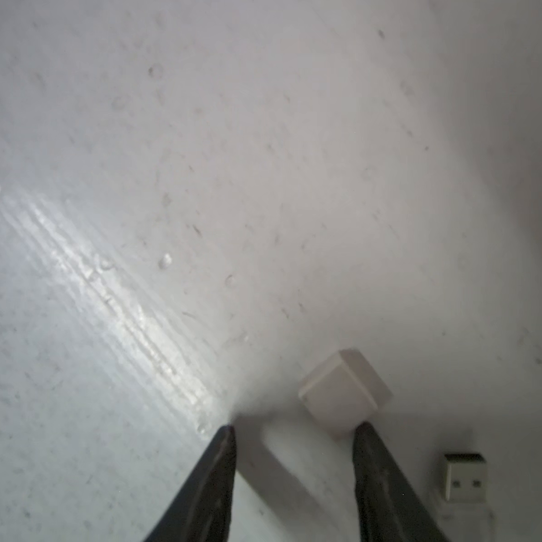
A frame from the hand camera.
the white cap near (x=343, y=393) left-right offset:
Right 14 mm
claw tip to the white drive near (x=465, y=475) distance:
52 mm
